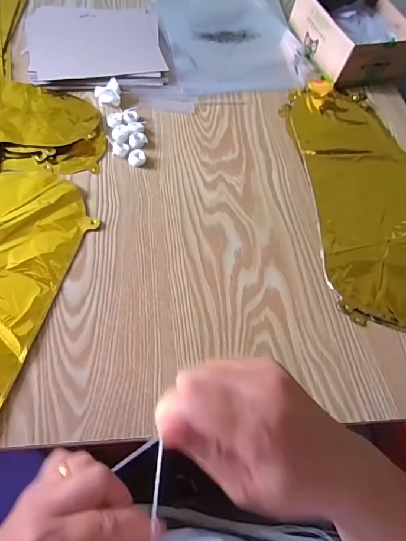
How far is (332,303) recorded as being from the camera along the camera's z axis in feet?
1.51

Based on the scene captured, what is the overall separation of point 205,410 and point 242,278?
27.0 cm

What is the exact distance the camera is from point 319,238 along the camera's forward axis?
501 mm

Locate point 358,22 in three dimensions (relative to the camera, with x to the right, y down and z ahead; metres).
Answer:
(0.250, -0.405, 0.679)

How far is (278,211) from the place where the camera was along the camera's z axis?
1.698 ft

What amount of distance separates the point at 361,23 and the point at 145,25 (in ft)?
1.16

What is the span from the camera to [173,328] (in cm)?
41.3

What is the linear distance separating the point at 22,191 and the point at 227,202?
0.831ft

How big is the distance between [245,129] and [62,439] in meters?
0.47

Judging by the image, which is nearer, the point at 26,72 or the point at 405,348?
the point at 405,348

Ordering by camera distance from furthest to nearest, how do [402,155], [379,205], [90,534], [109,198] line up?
[402,155] > [379,205] > [109,198] > [90,534]

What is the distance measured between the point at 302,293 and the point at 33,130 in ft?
1.30

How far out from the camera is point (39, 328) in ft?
1.27

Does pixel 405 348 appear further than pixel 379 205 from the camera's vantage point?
No

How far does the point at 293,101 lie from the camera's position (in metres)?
0.63

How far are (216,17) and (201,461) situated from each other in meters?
0.74

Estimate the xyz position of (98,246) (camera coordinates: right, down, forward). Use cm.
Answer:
(-12.0, -2.8, 44.6)

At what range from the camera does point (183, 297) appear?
1.420 ft

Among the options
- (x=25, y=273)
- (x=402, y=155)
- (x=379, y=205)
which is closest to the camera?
(x=25, y=273)

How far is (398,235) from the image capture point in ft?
1.69

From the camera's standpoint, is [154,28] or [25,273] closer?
[25,273]

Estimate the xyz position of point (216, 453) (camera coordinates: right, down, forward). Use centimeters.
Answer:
(0.6, 9.1, 20.3)

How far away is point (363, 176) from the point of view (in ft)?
1.85
